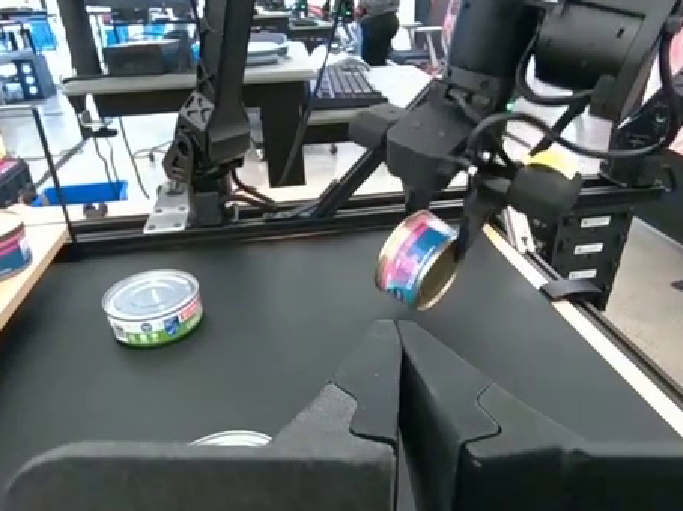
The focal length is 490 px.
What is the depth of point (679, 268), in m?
2.090
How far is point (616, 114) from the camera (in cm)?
30.6
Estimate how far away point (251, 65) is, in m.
0.972
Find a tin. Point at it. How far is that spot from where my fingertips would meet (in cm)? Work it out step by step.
Where the fingertips would meet: pixel (393, 351), depth ~ 11.0 cm
Tin: pixel (412, 260), depth ~ 41.7 cm
Forward = object depth - fingertip depth = 41.7 - 11.0 = 30.7 cm
Right of the fingertips ~ 4.5 cm
Down from the fingertips ~ -2.4 cm
Straight-line distance = sqrt(forward**2 + right**2 + down**2) = sqrt(30.7**2 + 4.5**2 + (-2.4)**2) = 31.1 cm
